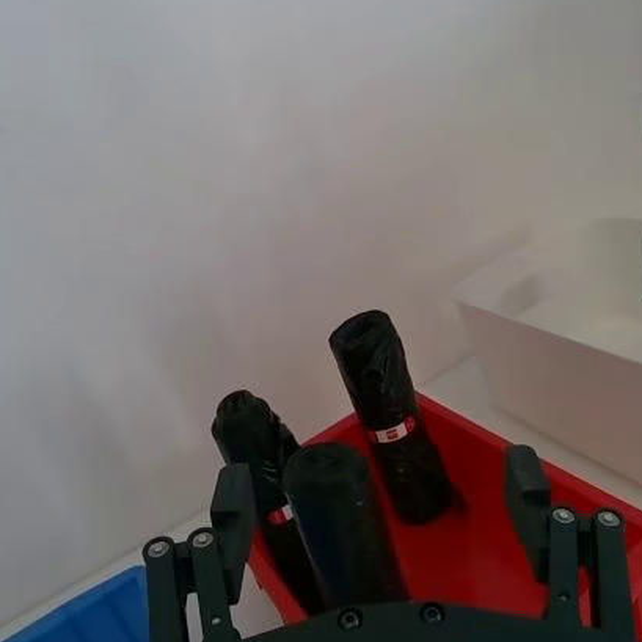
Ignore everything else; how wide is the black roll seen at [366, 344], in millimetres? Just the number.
38

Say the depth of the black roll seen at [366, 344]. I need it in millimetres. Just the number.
394

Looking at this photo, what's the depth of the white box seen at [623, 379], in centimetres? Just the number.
38.8

